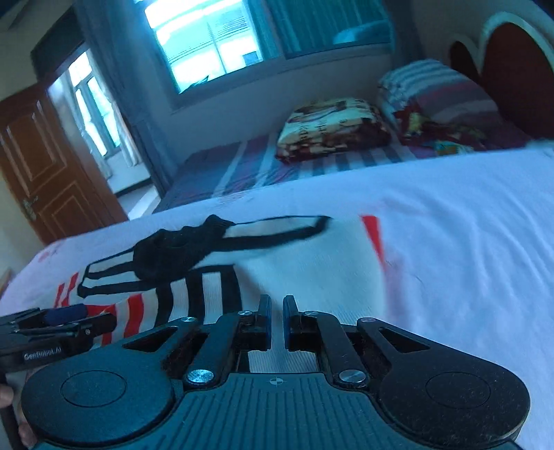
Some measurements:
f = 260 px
Locate the white bedsheet with one point.
Answer:
x=450, y=221
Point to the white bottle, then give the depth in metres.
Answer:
no white bottle in this image
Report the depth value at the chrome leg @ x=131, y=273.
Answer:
no chrome leg in this image
